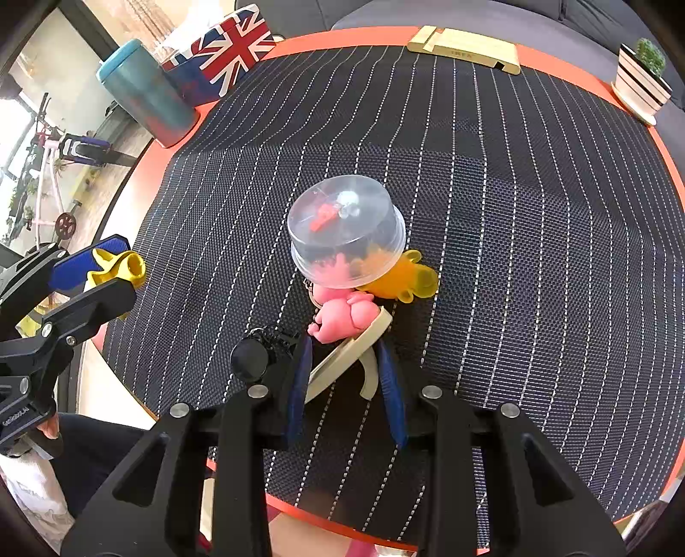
**The spot at (182, 300) and the spot at (164, 299): distance, in cm?**
2.3

**Locate an orange toy and estimate the distance from the camera (cm).**
(410, 279), 12.2 centimetres

